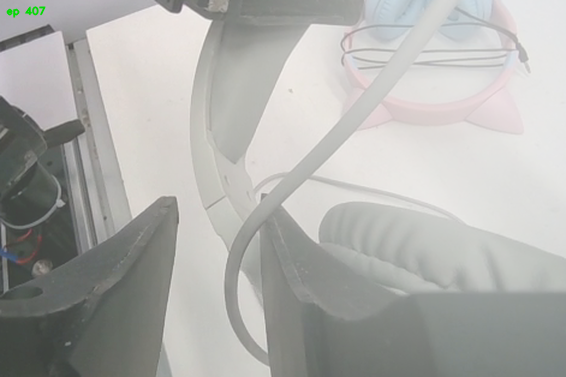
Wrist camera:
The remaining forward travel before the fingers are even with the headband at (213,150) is 29 millimeters.
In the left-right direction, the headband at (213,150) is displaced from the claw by 3 millimeters to the left.
